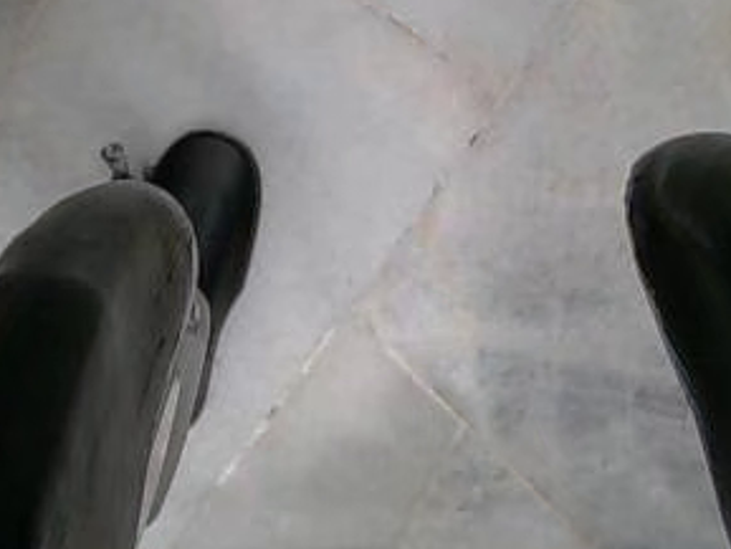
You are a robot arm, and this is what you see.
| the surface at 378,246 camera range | 66 cm. |
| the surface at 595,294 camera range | 67 cm. |
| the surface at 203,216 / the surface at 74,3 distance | 16 cm. |
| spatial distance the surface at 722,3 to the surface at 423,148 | 21 cm. |
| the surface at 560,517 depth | 70 cm. |
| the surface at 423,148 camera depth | 65 cm. |
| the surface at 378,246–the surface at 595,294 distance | 14 cm. |
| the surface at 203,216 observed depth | 60 cm. |
